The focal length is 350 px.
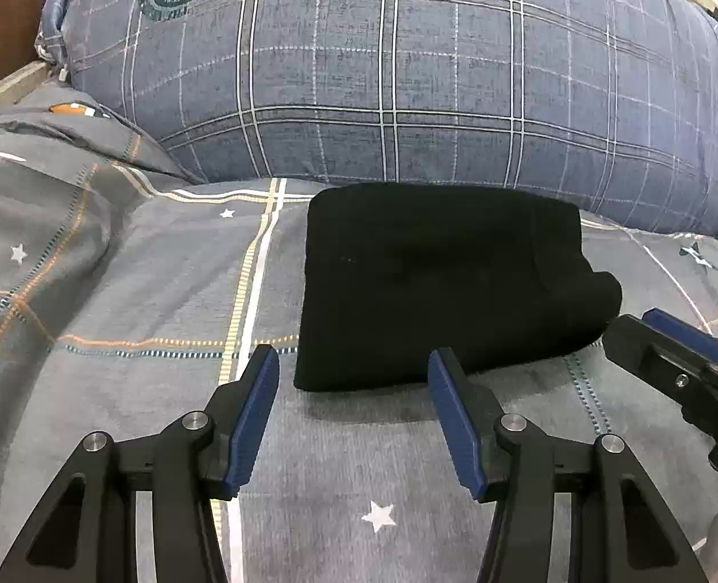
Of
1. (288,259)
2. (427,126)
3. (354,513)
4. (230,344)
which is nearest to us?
(354,513)

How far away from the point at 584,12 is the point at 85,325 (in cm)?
65.2

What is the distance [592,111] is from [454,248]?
34.8 centimetres

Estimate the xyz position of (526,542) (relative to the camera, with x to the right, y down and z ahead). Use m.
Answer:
(0.030, 0.045, 0.046)

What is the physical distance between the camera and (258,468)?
0.534ft

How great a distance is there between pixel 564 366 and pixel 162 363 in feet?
0.90

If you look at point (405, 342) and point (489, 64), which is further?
point (489, 64)

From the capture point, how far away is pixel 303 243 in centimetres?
29.2

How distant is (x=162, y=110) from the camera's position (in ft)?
1.07

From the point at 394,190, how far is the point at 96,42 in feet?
1.45

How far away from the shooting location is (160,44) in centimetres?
28.9

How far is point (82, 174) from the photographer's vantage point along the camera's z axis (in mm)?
247

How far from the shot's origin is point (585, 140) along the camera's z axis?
362 mm

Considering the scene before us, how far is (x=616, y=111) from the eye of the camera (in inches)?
13.38

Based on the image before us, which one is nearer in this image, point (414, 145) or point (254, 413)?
point (254, 413)

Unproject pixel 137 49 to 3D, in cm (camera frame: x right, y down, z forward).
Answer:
(-26.7, -28.8, 28.7)

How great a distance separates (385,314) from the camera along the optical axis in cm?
18.5

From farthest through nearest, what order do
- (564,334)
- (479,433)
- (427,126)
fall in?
(427,126)
(564,334)
(479,433)

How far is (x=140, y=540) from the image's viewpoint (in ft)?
0.41

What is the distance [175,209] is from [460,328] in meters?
0.31

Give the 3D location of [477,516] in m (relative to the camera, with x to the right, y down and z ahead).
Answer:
(0.062, 0.118, 0.150)

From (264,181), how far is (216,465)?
36.5cm

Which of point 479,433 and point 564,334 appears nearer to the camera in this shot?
point 479,433
